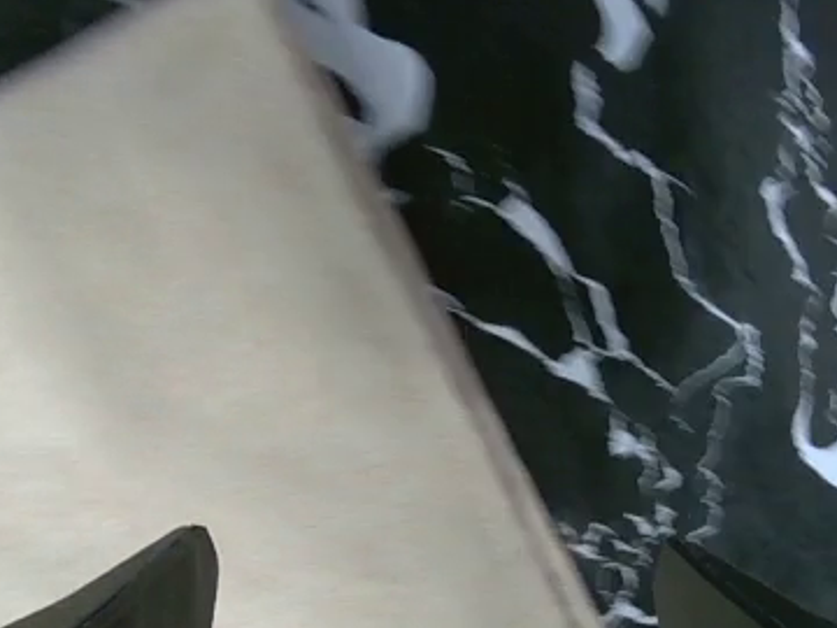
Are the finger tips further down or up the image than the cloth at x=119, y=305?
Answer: down
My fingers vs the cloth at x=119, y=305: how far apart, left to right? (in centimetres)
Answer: 6.3 cm to the left
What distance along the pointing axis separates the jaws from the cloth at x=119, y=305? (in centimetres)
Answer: 6.0 cm
